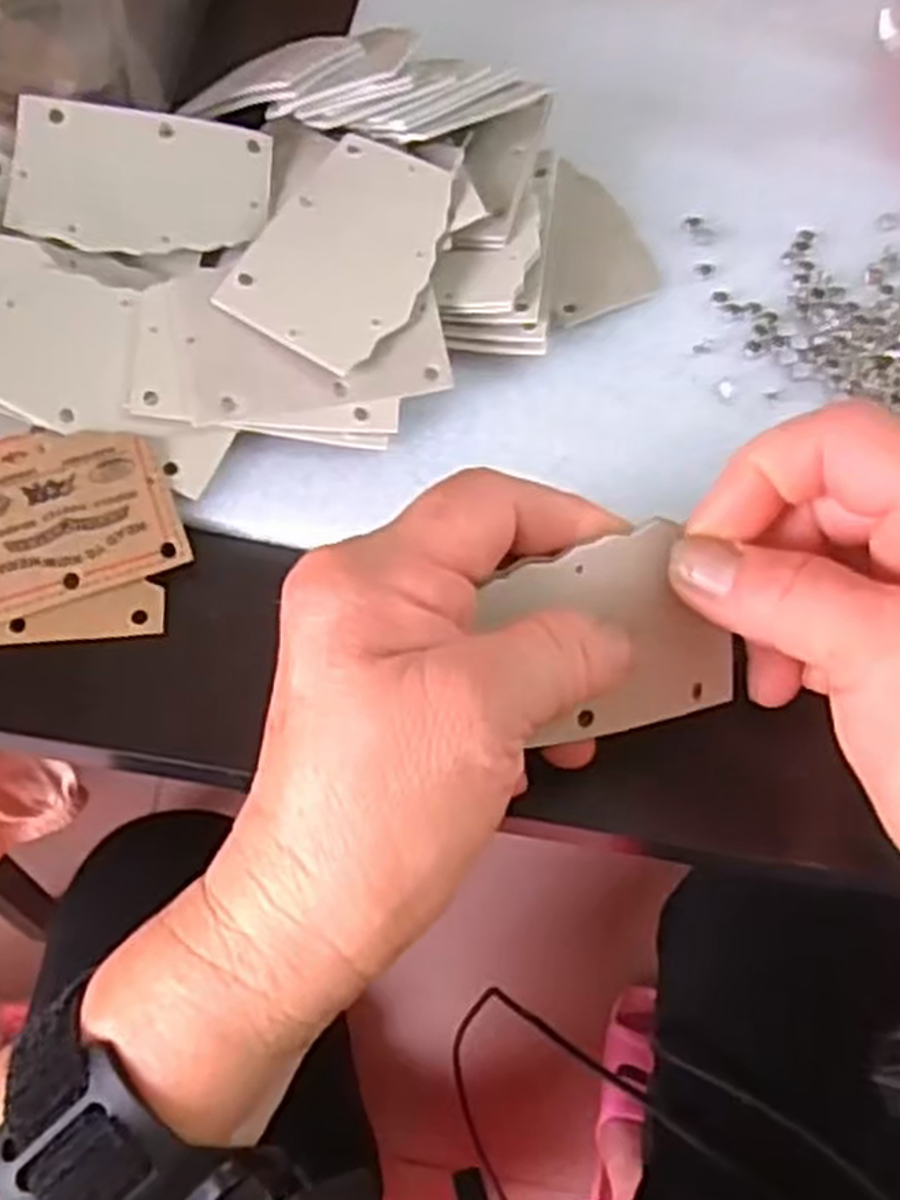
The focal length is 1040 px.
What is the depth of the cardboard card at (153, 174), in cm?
35.4
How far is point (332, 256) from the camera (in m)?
0.344
